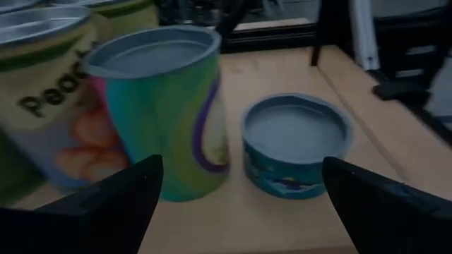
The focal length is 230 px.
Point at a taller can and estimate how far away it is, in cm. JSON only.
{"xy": [166, 112], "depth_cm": 10.0}
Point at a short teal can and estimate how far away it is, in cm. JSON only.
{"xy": [296, 144], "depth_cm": 12.8}
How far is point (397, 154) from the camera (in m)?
0.211
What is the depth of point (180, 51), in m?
0.120
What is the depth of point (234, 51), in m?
0.420
